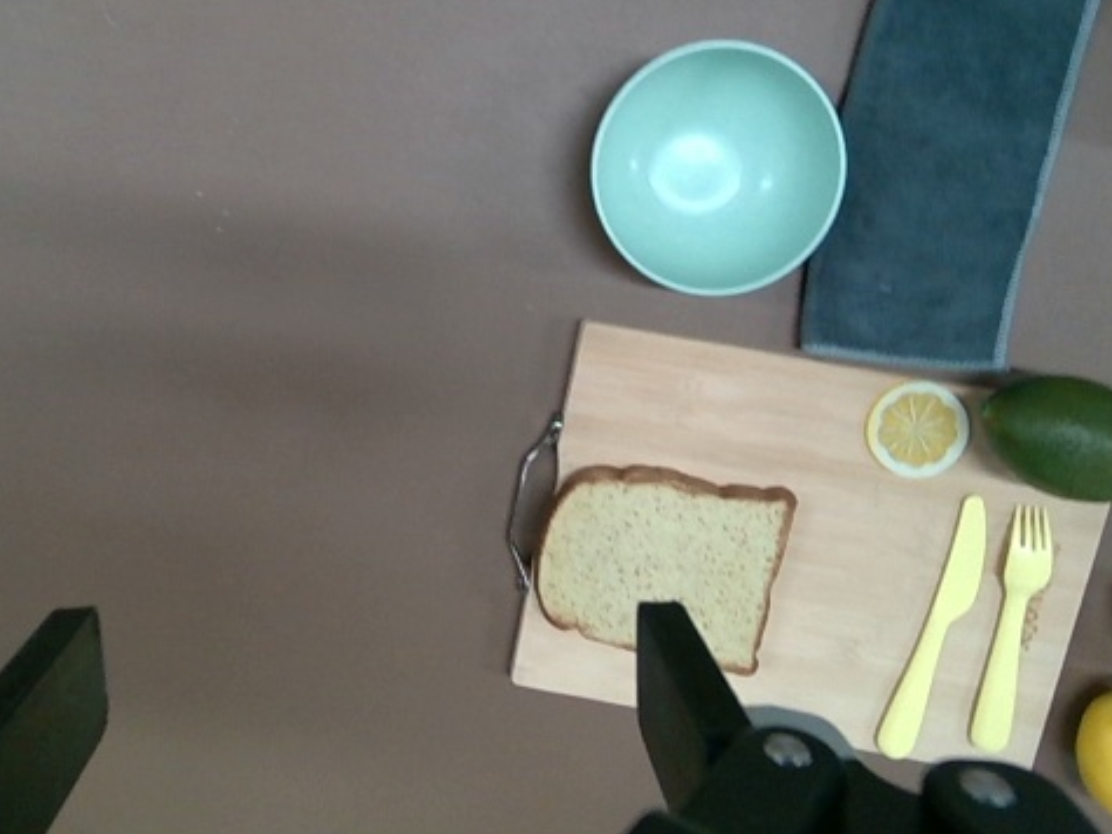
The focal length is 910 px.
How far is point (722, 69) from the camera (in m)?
0.489
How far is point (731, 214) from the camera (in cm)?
51.5
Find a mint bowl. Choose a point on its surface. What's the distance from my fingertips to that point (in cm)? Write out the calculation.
Where the fingertips would meet: pixel (371, 617), depth ~ 16.4 cm
Mint bowl: pixel (719, 153), depth ~ 51.4 cm
Ahead = object depth - fingertip depth = 51.4 - 16.4 = 35.0 cm
Right of the fingertips ~ 17.5 cm
Down from the fingertips ~ -13.6 cm
Distance = sqrt(ahead**2 + right**2 + down**2) = sqrt(35.0**2 + 17.5**2 + (-13.6)**2) = 41.4 cm
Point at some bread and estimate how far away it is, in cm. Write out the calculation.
Pixel: (637, 535)
Edge pixels: (546, 531), (771, 584)
Apparent size = sqrt((771 - 546)**2 + (584 - 531)**2) = 231 px
Real size ~ 13.9 cm
Depth = focal length * real size / apparent size = 910 * 13.9 / 231 = 54.8 cm
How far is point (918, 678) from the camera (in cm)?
55.1
